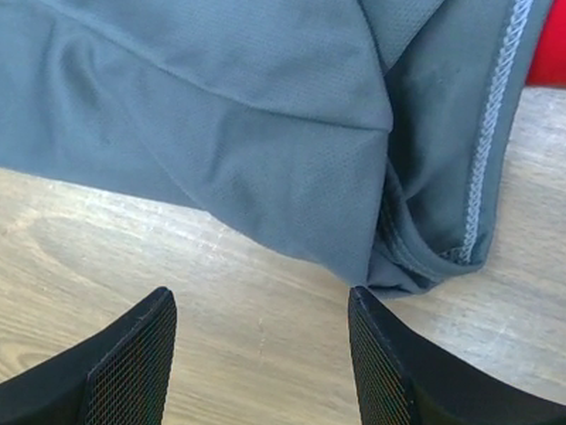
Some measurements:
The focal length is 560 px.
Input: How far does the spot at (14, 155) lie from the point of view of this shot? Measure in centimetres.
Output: 24.3
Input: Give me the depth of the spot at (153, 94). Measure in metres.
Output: 0.209
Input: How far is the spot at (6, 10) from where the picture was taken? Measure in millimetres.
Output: 229
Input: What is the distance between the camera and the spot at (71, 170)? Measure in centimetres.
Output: 23.7
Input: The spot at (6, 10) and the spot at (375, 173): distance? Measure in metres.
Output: 0.169
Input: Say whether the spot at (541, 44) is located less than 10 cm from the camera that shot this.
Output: No
